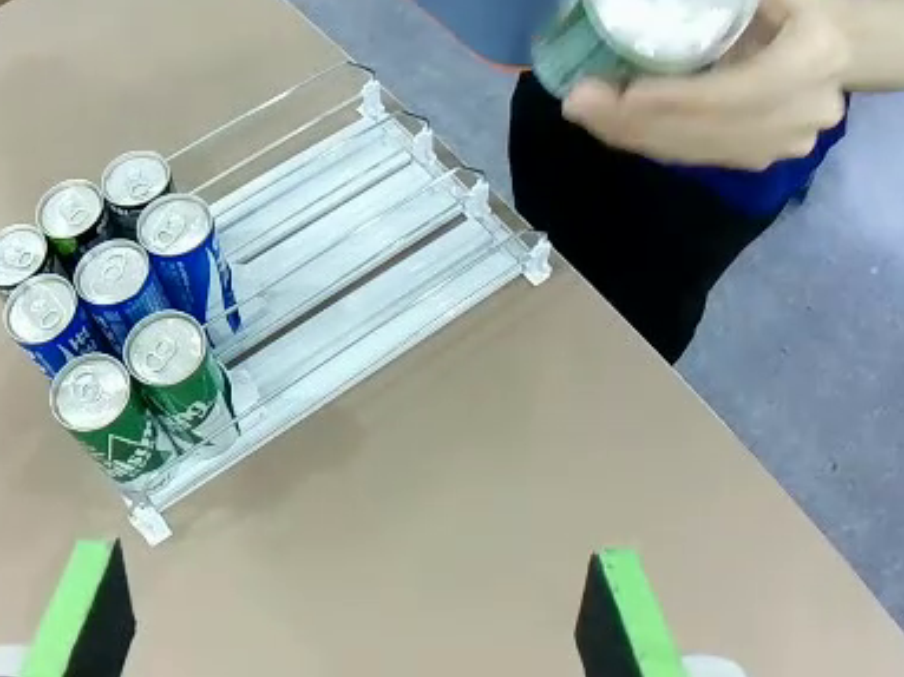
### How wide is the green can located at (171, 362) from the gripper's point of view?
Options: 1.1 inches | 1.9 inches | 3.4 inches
1.9 inches

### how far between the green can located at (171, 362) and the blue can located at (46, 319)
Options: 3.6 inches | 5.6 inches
3.6 inches

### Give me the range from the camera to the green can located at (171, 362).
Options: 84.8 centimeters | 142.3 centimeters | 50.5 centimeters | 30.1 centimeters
50.5 centimeters

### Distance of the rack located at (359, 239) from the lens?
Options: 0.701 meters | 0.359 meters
0.701 meters

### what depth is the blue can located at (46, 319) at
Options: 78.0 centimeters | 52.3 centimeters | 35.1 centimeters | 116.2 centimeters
52.3 centimeters

